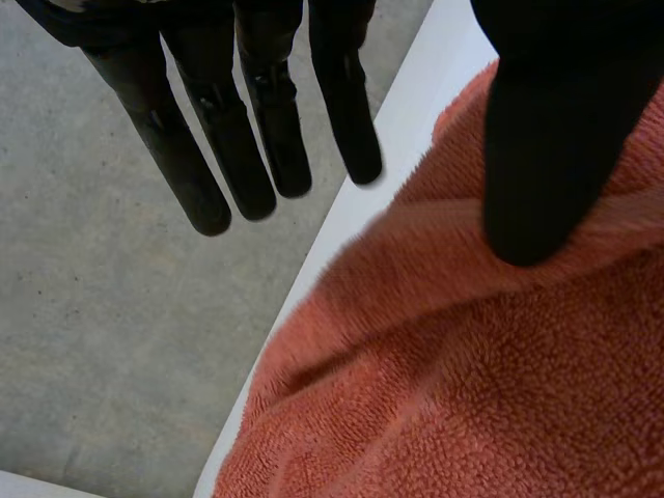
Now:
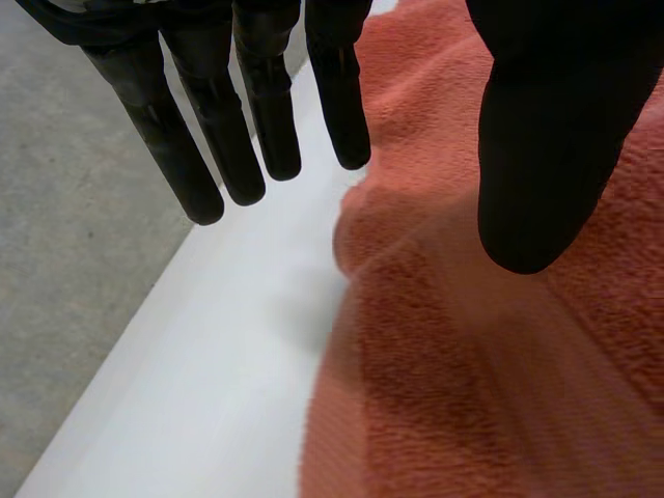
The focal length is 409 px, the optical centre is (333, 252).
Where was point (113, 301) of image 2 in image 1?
[271, 271]
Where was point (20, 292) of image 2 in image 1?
[186, 265]
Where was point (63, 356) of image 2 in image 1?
[230, 330]
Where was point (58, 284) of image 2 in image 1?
[219, 256]
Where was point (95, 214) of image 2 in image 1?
hidden
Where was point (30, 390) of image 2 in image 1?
[204, 365]
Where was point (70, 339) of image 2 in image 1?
[234, 313]
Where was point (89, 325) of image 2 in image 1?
[251, 297]
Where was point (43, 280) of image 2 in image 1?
[205, 252]
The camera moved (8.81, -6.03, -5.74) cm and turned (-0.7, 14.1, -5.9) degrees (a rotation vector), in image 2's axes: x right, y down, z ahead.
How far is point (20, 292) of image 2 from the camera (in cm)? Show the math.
In image 1: (186, 265)
Lens distortion: small
With the camera's turn undone = (186, 265) rotated by (0.7, -14.1, 5.9) degrees = (58, 239)
Disparity in y = 239 - 292 = -53 px
Pixels from centre = 239 - 252 = -13 px
Depth = (focal length × move down - pixels from centre × move ahead) / disparity = (409 × (-6.03) - (-13) × (-5.74)) / (-53) = (-2466.27 - 74.62) / (-53) = -2540.89 / (-53) = 47.9 cm
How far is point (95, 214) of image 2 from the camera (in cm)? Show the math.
In image 1: hidden, so can't triangulate
Depth ≈ 51.1 cm
